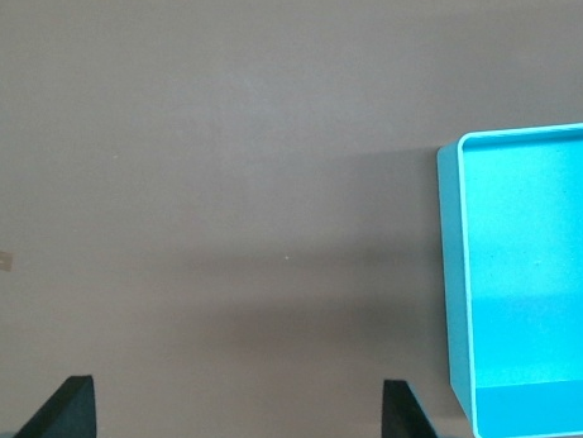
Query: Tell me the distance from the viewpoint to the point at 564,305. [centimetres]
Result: approx. 59.6 cm
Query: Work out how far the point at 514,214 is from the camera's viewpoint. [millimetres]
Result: approx. 585 mm
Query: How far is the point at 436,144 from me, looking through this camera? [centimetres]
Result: approx. 57.5 cm
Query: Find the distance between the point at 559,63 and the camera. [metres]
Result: approx. 0.568 m
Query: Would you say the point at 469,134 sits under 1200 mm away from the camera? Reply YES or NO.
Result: YES
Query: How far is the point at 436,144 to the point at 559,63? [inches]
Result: approx. 6.6 in
